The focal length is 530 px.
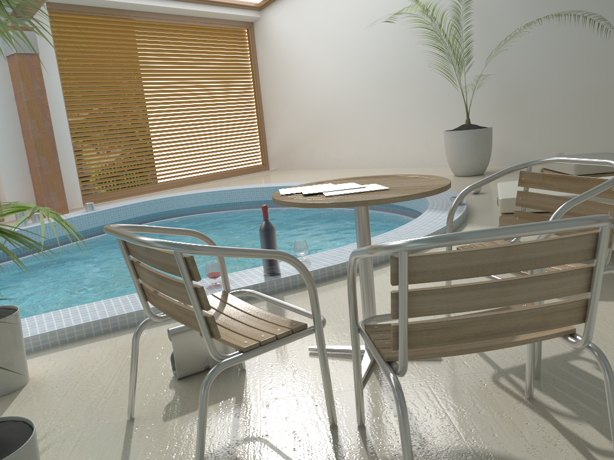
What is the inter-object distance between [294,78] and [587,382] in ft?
30.5

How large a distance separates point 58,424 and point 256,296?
85 centimetres

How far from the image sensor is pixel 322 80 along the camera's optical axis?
9.97m

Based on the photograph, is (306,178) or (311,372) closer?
(311,372)

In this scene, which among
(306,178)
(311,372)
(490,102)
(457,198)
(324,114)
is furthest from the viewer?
(324,114)

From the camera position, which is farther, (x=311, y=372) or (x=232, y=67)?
(x=232, y=67)

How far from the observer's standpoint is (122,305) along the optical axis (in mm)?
2978

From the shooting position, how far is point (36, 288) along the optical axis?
188 inches

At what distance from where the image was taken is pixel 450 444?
1613mm

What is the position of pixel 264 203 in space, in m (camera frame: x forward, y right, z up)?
(8.04, -0.64, 0.39)

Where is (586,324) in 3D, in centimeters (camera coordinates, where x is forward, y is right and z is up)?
(136, 71, -24)

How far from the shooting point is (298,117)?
1054 centimetres

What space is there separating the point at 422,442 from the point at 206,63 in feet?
31.8

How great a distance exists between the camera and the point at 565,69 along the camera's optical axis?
7.32 m

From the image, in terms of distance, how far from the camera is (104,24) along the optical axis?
28.5ft

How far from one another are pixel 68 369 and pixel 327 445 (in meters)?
1.36

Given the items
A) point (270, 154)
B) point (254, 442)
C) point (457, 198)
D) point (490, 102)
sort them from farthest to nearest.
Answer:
point (270, 154)
point (490, 102)
point (457, 198)
point (254, 442)

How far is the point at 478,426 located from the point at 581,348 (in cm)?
46

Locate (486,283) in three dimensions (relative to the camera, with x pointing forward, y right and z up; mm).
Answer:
(1267, 428, -128)

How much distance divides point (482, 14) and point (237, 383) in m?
7.46

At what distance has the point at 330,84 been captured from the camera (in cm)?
988

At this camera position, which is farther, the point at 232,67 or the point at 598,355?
the point at 232,67

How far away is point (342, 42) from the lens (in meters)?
9.51
